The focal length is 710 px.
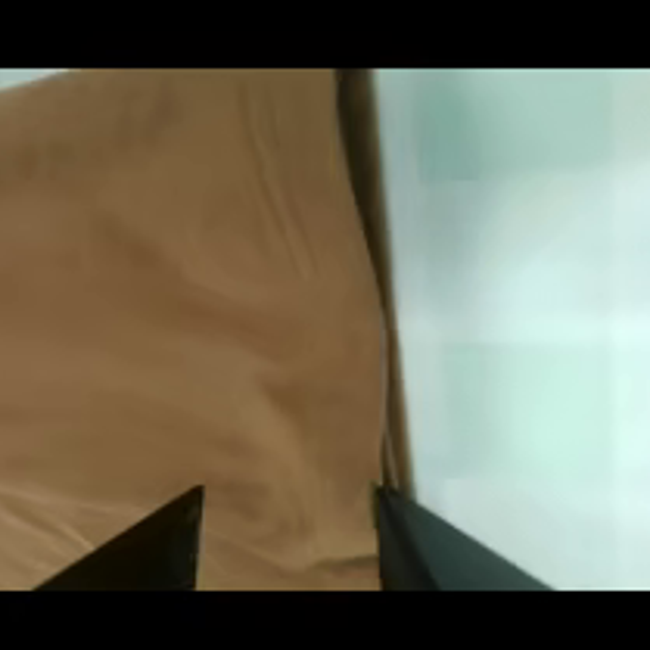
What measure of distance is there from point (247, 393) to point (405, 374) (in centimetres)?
5.2

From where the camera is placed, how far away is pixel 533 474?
0.198 meters

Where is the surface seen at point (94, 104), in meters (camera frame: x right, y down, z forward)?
(-0.063, -0.061, 0.197)

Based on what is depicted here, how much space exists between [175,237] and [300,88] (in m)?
0.057

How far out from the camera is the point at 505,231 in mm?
172

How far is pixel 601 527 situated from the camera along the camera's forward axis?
19.7 cm

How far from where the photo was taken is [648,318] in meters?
0.168

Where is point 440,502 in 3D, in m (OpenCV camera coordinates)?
(0.035, 0.054, 0.215)

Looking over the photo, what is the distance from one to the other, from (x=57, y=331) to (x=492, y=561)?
0.165m

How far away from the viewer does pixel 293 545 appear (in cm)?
24.7

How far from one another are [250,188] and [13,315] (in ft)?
0.356

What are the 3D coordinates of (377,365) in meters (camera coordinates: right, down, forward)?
(0.015, 0.012, 0.203)

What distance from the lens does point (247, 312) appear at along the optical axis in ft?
0.681

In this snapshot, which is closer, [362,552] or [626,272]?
[626,272]

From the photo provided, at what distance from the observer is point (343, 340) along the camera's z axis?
0.664 feet

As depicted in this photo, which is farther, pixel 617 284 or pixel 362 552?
pixel 362 552

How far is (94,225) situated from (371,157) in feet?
0.294

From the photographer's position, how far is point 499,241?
0.569 ft

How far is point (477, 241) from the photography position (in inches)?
6.91
